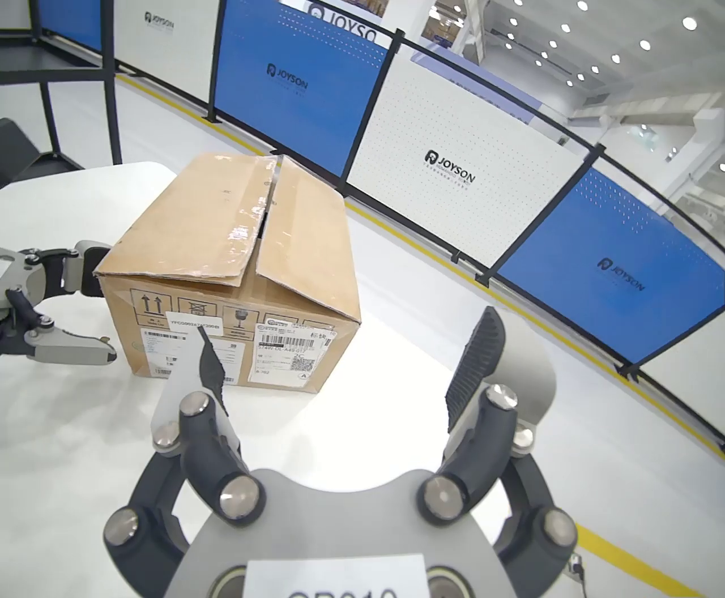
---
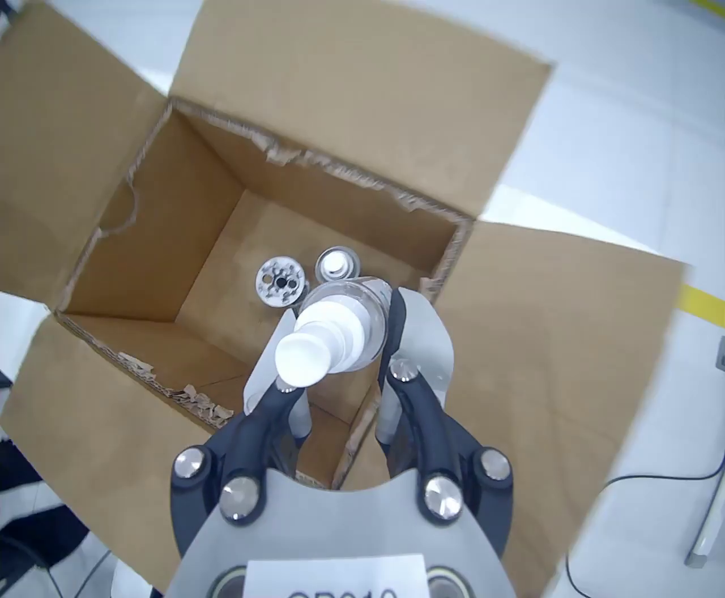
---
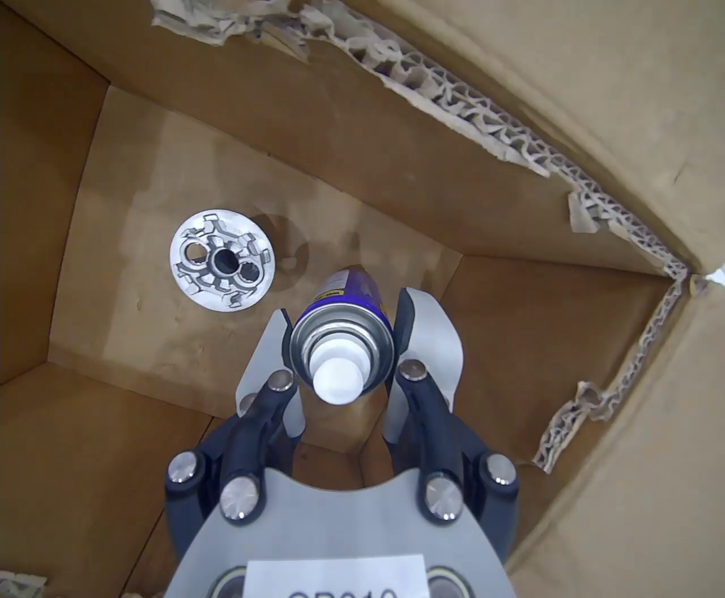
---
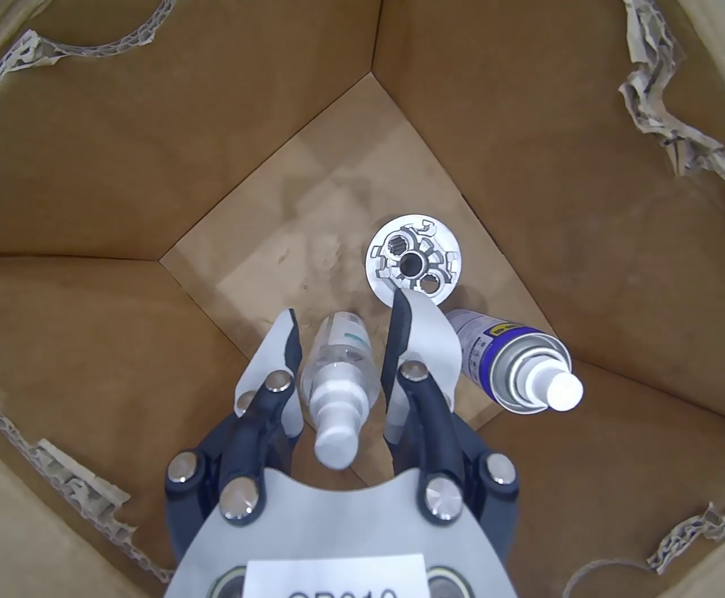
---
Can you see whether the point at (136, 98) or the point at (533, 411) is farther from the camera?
point at (533, 411)
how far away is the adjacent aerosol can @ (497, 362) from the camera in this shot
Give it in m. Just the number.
0.14
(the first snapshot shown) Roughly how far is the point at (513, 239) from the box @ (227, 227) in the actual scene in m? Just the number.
2.37
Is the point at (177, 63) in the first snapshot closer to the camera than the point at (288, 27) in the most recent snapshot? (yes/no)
no
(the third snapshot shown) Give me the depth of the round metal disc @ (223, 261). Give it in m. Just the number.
0.19
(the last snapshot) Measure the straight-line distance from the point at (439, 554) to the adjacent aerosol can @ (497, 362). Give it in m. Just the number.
0.10
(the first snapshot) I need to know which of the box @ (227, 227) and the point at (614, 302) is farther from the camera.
point at (614, 302)
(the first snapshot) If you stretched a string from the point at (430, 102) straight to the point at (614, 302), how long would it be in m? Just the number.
2.04
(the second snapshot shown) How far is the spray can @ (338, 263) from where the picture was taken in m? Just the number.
0.26
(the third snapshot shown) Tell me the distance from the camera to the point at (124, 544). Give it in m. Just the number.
0.13
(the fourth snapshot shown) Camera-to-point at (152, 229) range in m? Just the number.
0.18
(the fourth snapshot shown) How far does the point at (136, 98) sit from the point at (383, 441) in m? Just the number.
0.27
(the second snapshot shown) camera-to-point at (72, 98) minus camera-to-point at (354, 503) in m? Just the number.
0.15
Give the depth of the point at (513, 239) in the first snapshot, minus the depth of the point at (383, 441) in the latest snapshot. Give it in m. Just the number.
1.89
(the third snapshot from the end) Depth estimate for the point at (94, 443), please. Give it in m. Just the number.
0.21
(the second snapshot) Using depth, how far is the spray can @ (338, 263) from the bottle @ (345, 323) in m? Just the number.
0.17
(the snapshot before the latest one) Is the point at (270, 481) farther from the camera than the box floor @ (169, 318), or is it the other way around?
box floor @ (169, 318)
